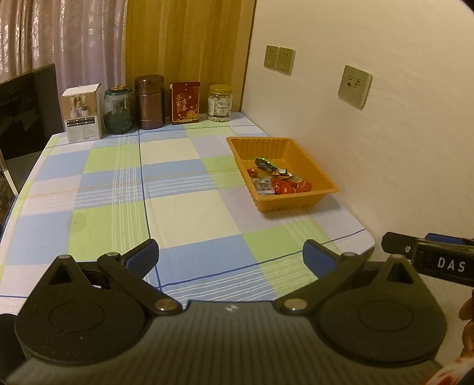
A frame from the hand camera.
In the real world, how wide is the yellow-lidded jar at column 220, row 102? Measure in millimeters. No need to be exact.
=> 95 millimetres
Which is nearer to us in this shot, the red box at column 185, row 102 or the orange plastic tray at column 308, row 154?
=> The orange plastic tray
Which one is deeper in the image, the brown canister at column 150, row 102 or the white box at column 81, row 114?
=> The brown canister
